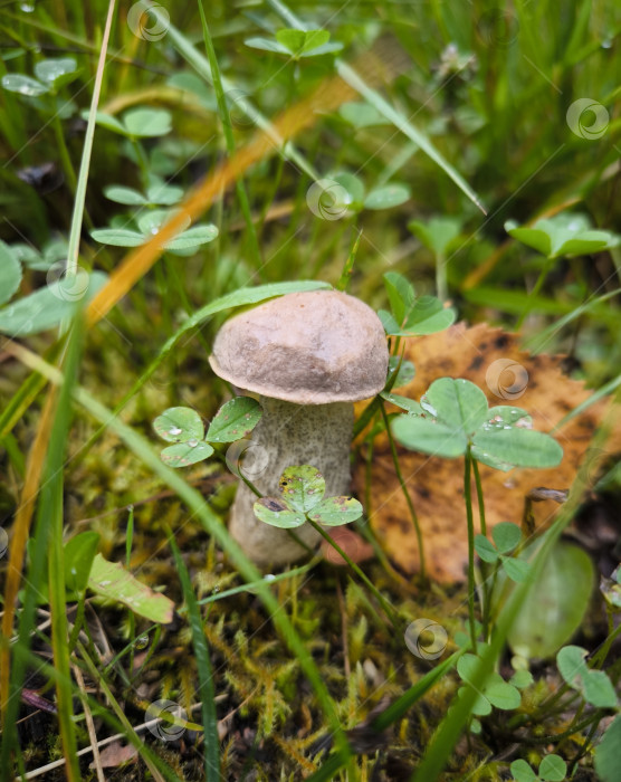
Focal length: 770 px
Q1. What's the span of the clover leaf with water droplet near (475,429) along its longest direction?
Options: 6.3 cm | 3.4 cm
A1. 3.4 cm

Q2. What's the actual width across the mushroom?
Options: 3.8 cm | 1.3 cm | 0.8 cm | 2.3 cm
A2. 3.8 cm

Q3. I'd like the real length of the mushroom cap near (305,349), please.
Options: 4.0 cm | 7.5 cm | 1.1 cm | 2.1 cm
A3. 4.0 cm

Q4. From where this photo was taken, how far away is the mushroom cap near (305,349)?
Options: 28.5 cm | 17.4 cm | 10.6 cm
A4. 17.4 cm

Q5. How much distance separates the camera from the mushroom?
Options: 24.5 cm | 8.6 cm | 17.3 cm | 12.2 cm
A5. 17.3 cm

